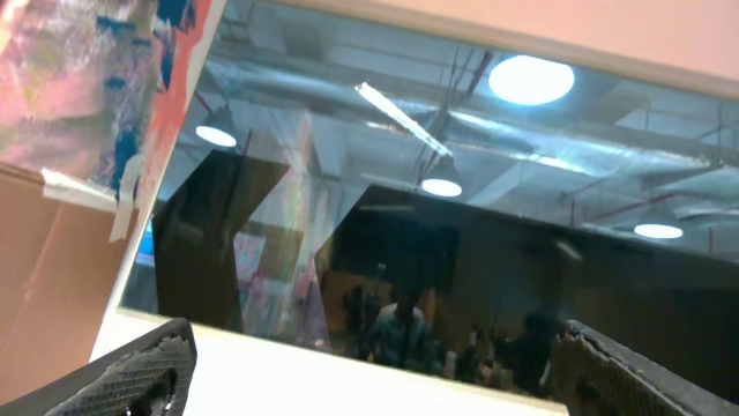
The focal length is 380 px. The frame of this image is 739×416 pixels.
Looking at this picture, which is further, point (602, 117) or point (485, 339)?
point (602, 117)

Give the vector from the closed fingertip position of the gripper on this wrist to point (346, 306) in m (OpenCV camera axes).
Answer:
(-0.060, 0.200, 0.804)

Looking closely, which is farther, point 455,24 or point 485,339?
point 455,24

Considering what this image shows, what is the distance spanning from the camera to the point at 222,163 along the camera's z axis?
3.129ft

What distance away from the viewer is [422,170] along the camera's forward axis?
973mm

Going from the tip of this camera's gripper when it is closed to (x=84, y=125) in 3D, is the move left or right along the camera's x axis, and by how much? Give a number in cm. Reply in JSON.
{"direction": "left", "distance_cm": 51.2}

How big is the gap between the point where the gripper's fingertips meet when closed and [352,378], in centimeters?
83.6

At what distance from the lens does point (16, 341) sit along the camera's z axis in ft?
2.02

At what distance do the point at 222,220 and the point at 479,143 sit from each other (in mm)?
688

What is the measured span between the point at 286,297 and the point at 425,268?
34.3 cm

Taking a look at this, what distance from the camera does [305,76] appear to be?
1.00m

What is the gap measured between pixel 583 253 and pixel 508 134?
0.36m

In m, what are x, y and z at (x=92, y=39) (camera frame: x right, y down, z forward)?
(-0.484, -0.293, 0.642)

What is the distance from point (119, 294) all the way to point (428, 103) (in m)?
0.89

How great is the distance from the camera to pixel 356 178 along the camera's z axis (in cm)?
96.1

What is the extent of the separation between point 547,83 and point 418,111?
1.187ft

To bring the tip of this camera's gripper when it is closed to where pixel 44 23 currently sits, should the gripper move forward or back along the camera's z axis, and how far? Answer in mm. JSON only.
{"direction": "forward", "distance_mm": 461}

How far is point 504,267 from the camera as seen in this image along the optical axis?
938 mm

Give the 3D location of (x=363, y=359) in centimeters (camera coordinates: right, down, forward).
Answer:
(-2.2, 35.3, 87.7)

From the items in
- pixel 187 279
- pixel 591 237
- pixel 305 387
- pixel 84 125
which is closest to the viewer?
pixel 84 125

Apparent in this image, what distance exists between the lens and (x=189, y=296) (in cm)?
88.8

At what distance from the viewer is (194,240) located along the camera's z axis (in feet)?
3.00

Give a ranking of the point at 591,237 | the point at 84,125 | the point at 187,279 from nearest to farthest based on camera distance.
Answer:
the point at 84,125, the point at 187,279, the point at 591,237

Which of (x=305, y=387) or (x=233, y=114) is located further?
(x=233, y=114)

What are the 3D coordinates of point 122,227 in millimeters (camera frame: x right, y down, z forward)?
(-553, 40, 824)

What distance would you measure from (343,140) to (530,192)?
1.661 feet

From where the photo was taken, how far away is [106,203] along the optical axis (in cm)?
75.7
